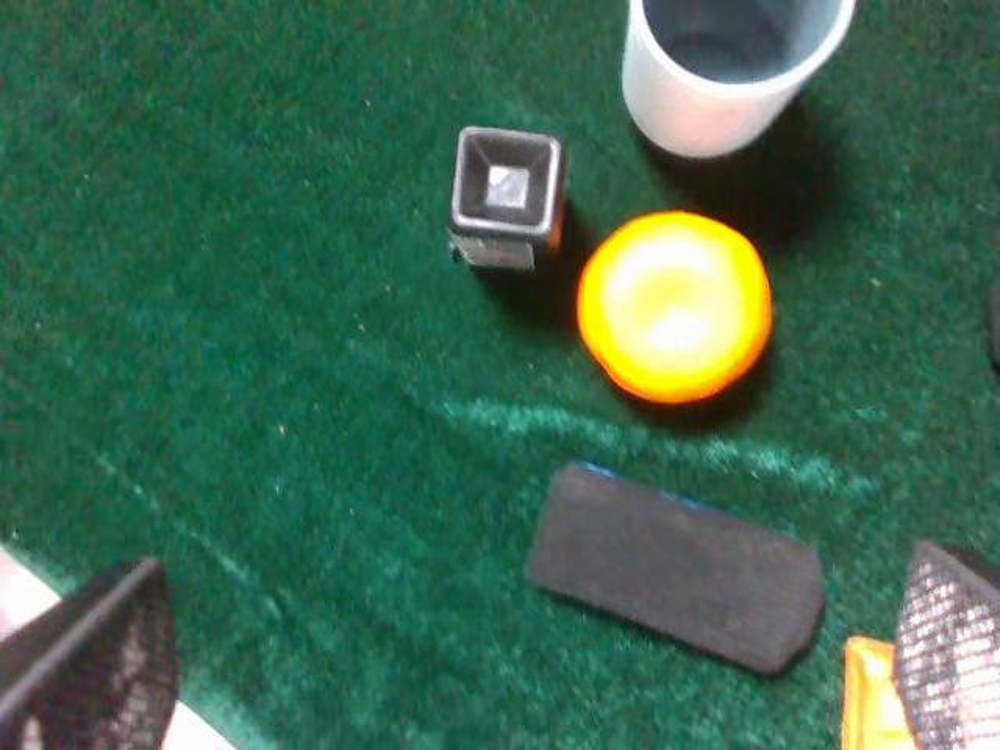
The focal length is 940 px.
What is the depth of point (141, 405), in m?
0.428
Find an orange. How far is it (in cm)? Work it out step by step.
Location: (675, 316)
Edges: (600, 364), (752, 246)
Size in the image = √((752 - 600)² + (364 - 246)²) = 192 px
Real size ≈ 7.3 cm
Depth = focal length · real size / size in the image = 940 · 7.3 / 192 = 35.7 cm
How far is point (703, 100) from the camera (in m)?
0.320
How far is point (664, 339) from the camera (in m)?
0.357
